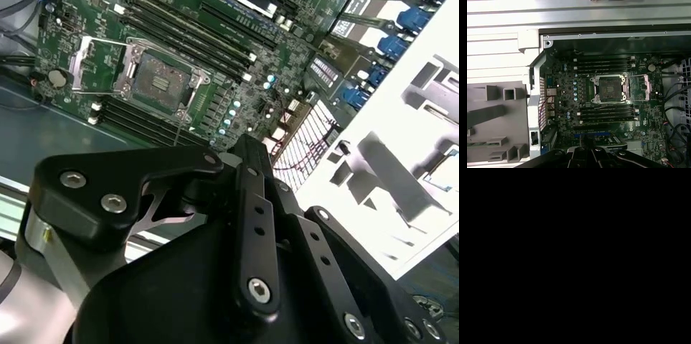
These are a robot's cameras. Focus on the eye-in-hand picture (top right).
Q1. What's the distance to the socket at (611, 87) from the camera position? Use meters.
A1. Maybe 0.363 m.

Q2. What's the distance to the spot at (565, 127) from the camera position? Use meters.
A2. Maybe 0.359 m.

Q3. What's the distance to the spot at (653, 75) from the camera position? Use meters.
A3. Maybe 0.369 m.

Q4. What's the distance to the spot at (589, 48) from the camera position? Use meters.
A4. Maybe 0.300 m.

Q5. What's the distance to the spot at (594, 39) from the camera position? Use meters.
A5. Maybe 0.226 m.

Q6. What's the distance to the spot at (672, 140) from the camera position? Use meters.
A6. Maybe 0.369 m.

